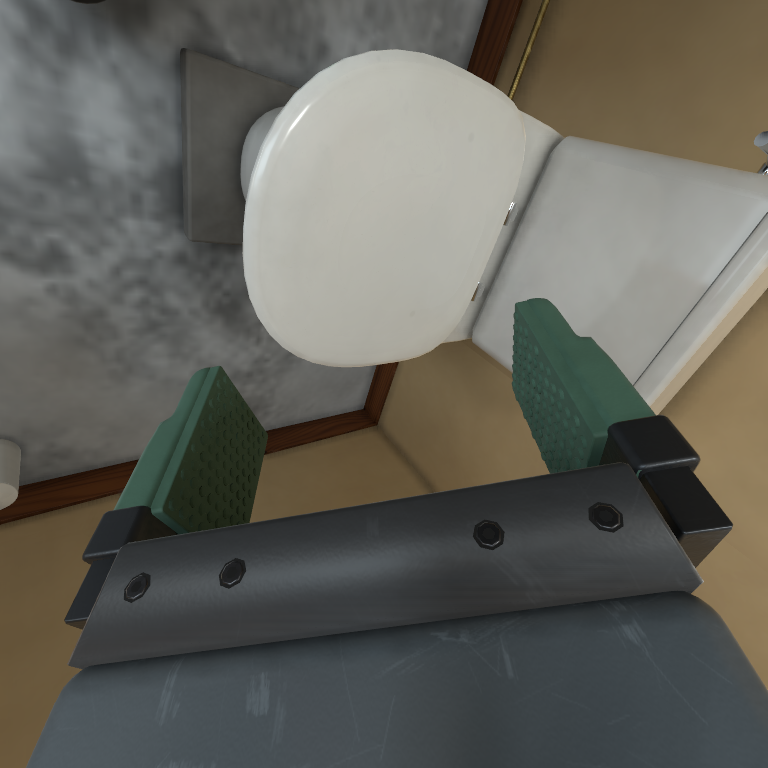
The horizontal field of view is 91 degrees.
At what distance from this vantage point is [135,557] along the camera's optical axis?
0.070 meters

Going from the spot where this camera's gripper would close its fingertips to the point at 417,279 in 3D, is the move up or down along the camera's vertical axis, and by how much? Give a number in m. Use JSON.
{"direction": "up", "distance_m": 0.170}

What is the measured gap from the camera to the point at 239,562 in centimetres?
6.5

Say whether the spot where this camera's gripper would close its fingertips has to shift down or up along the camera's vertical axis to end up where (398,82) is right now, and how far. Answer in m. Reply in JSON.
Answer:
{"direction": "up", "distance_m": 0.339}

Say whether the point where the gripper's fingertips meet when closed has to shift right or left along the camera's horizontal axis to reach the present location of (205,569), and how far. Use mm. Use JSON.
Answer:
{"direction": "left", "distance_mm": 28}

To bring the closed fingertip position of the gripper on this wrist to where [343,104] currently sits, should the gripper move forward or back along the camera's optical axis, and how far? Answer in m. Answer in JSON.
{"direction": "forward", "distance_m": 0.275}

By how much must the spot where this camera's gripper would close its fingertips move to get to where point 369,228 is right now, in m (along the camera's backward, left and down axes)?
(-0.380, 0.017, -0.209)

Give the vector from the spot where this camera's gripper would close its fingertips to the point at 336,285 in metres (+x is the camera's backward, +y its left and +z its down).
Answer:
(-0.404, 0.065, -0.138)

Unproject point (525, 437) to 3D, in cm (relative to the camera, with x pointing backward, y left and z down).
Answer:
(-102.7, -38.7, 14.6)

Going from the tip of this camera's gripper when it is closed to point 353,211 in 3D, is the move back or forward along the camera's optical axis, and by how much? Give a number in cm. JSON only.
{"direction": "forward", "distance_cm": 35.1}

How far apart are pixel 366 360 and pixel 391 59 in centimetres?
41.1

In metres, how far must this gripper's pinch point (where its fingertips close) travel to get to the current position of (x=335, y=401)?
1.370

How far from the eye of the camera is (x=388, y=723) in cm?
4.5

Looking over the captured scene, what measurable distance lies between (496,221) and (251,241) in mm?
421

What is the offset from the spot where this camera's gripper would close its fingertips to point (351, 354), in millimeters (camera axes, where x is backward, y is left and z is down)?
(-510, 52, -48)

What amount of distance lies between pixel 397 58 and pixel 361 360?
0.409 meters

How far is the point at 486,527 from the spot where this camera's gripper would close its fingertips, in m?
0.078

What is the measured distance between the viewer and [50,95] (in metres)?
0.617

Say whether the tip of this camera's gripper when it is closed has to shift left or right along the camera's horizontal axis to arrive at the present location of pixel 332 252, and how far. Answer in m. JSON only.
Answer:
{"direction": "left", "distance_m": 0.065}

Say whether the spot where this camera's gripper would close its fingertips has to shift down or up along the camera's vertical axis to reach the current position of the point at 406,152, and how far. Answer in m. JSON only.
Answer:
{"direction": "up", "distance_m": 0.291}
